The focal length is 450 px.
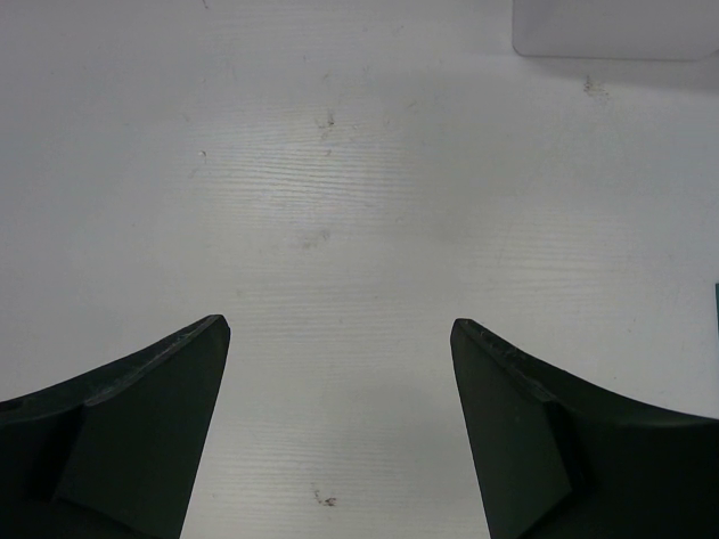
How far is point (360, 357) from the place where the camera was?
1.046 feet

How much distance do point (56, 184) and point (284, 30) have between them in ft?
0.67

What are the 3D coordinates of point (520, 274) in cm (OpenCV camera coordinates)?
(11.5, 0.3, 32.1)

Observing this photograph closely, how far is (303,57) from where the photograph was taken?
0.33 meters

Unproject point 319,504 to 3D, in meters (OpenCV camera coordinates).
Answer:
(-0.029, 0.169, 0.315)

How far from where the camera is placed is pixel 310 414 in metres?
0.32

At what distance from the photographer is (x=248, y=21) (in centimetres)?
32.8

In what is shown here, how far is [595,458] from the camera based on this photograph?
0.06 meters

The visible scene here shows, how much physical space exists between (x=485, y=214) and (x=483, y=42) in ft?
0.42

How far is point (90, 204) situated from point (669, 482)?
14.43 inches

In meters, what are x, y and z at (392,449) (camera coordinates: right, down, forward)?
(0.024, 0.129, 0.316)

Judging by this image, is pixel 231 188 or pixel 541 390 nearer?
pixel 541 390

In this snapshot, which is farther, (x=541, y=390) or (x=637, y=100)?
(x=637, y=100)

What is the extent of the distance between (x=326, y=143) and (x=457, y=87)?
10.4 cm

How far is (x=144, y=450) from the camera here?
0.09 m

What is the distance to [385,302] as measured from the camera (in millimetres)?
320

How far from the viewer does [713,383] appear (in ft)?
1.04

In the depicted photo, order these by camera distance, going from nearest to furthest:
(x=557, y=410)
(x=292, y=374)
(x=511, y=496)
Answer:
1. (x=557, y=410)
2. (x=511, y=496)
3. (x=292, y=374)

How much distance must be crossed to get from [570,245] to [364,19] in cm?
22.3

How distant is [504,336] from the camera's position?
319mm

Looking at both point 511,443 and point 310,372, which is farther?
point 310,372

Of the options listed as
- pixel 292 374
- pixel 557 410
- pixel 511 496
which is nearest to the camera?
pixel 557 410

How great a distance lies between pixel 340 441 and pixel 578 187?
9.88 inches
